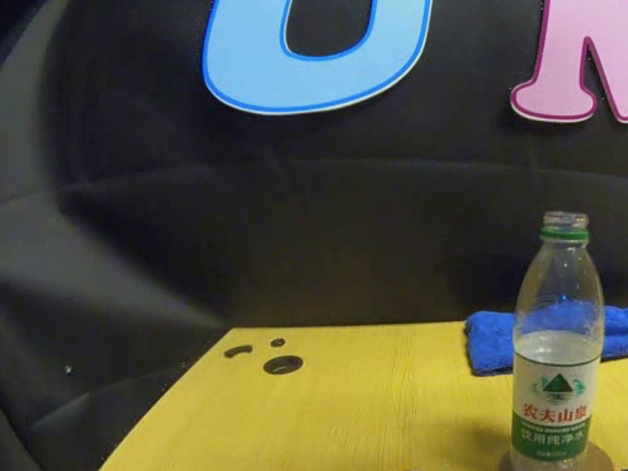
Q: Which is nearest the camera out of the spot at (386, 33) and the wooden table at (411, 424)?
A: The wooden table at (411, 424).
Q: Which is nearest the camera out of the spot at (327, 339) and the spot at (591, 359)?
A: The spot at (591, 359).
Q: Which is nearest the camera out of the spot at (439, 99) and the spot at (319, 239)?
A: The spot at (439, 99).
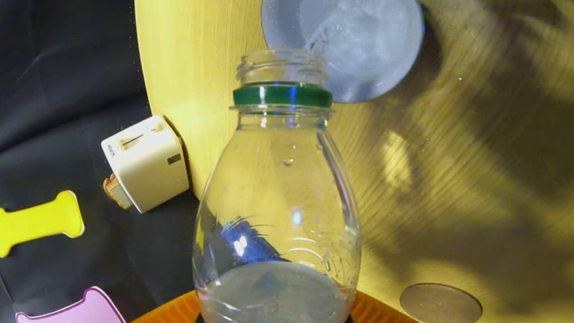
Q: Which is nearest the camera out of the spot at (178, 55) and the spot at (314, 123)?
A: The spot at (314, 123).
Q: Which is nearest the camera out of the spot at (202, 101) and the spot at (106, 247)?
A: The spot at (202, 101).
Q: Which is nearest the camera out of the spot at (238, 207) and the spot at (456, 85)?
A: The spot at (238, 207).
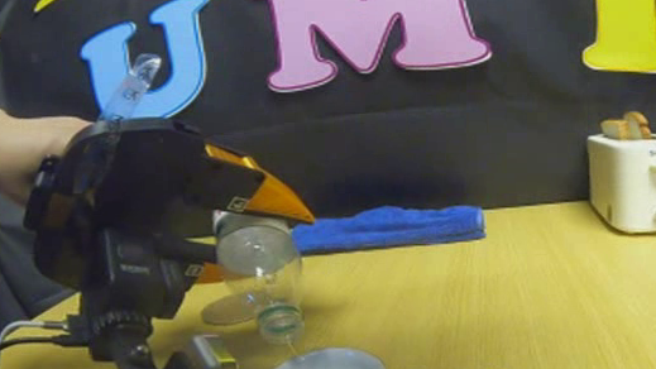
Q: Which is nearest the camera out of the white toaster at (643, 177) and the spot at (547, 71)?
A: The white toaster at (643, 177).
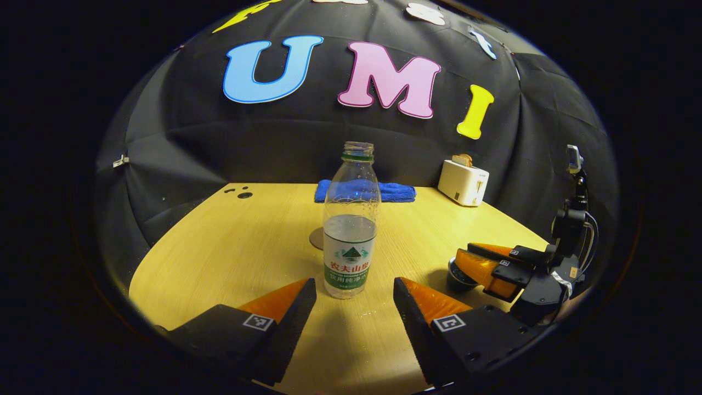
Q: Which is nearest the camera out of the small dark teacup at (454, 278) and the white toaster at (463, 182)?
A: The small dark teacup.
